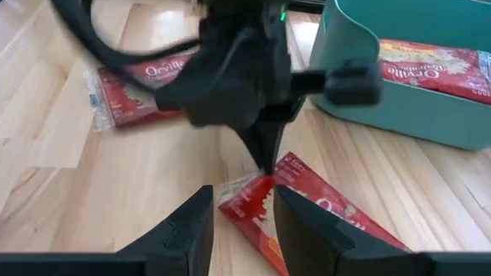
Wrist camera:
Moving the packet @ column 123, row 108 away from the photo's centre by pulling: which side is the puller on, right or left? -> Left.
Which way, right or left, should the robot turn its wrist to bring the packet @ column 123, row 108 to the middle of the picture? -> Left.
